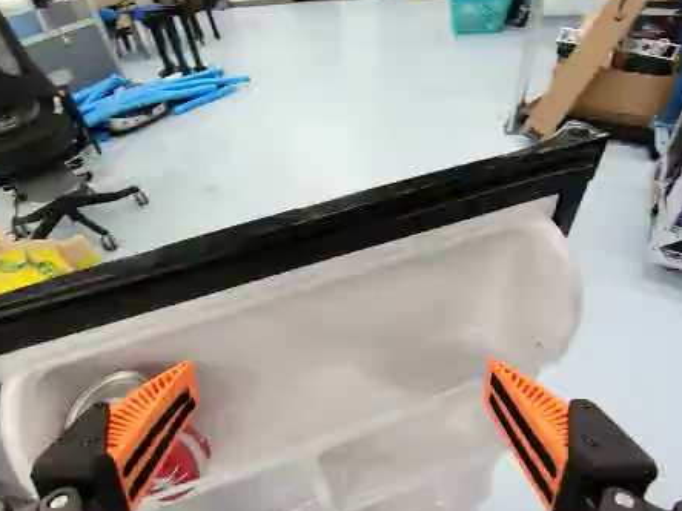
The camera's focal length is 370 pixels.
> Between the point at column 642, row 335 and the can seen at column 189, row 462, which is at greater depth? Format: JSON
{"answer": "point at column 642, row 335"}
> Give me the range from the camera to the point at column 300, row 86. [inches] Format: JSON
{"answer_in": 123.4}
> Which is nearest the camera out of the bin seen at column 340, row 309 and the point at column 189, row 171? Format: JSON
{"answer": "bin seen at column 340, row 309"}
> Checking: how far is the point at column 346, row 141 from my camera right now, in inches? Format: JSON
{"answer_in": 88.1}
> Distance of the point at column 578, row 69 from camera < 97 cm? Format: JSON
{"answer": false}
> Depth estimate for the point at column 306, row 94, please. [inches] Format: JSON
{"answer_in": 117.0}
